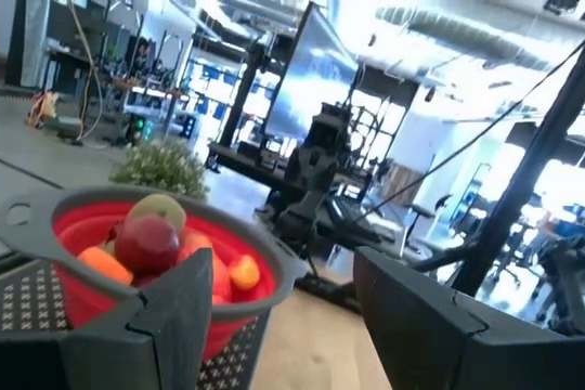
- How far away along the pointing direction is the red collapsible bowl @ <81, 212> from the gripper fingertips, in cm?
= 18.3
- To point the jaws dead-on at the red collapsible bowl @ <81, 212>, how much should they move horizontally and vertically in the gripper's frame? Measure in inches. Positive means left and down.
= (+6.1, +2.3)
